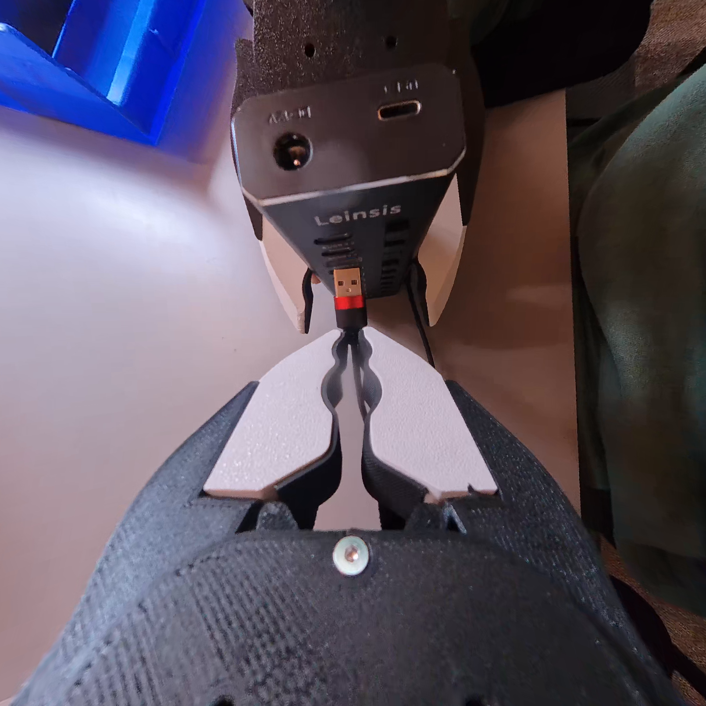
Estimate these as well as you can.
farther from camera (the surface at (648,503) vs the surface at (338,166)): The surface at (648,503)
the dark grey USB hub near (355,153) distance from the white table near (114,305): 11.2 inches
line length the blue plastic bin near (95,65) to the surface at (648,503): 21.8 inches
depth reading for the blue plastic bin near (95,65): 10.7 inches
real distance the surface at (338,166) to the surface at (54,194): 13.9 inches
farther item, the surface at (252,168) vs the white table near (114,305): The white table near (114,305)
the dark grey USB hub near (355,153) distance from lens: 2.6 inches
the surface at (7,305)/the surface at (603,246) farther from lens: The surface at (7,305)
